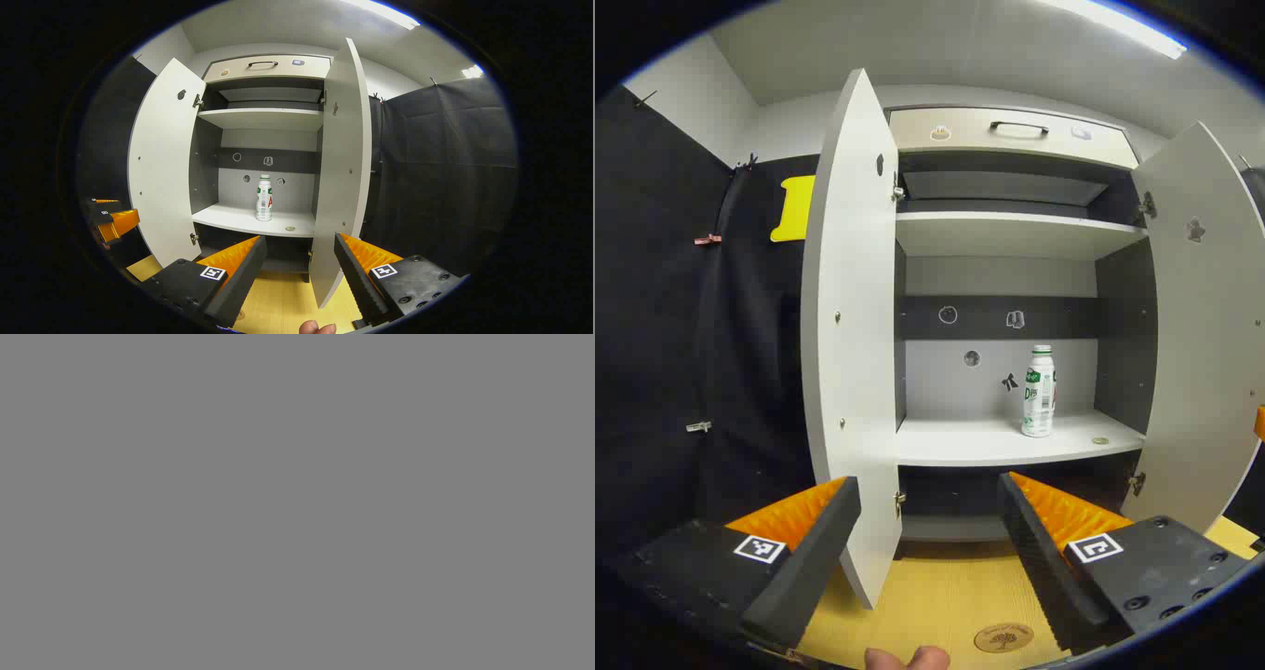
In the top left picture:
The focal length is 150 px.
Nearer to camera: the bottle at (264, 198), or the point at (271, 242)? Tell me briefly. The bottle at (264, 198) is closer.
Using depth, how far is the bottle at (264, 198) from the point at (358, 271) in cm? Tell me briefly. Best guess: 51.3 centimeters.
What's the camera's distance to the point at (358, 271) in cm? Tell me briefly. Approximately 7.1 centimeters.
